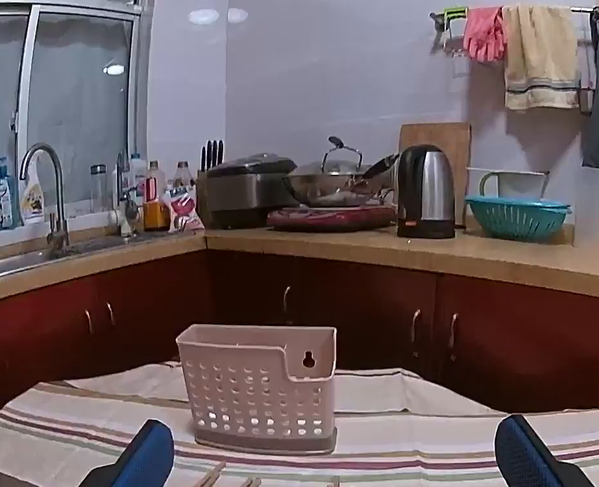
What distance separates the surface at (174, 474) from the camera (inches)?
Around 15.7 inches

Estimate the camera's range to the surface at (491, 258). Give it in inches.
Around 26.7 inches

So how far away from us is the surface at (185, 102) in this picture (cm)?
Around 175.8 centimeters

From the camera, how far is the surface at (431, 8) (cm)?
Around 121.4 centimeters

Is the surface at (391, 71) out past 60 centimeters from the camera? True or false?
True

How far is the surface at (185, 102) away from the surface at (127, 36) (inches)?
Around 19.6 inches

